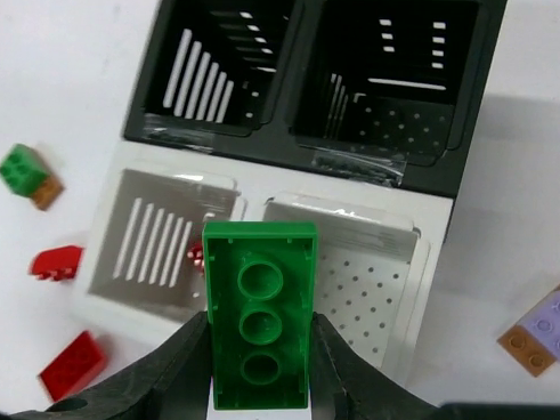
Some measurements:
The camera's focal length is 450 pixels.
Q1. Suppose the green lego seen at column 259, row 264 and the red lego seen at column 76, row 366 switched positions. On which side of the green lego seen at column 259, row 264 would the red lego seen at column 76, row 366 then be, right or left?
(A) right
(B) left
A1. A

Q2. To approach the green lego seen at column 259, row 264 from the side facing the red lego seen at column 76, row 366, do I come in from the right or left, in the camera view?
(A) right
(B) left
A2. B

